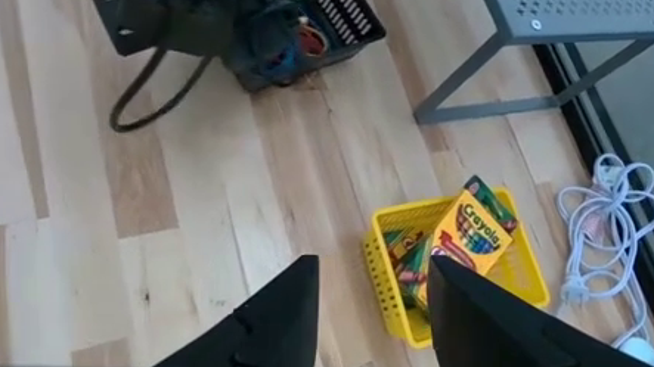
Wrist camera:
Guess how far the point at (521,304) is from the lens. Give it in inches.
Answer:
From the lens, the point at (521,304) is about 3.1 inches away.
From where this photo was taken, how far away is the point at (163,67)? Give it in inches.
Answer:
From the viewpoint of this photo, the point at (163,67) is 17.1 inches away.
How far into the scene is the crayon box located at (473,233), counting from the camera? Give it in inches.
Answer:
The z-distance from the camera to the crayon box located at (473,233) is 16.1 inches.
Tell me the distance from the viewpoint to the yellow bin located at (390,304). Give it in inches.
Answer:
The yellow bin located at (390,304) lies at roughly 15.5 inches from the camera.
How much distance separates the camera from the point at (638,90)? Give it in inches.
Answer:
The point at (638,90) is at a depth of 86.9 inches.
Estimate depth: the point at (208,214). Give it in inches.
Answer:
The depth of the point at (208,214) is 15.8 inches.
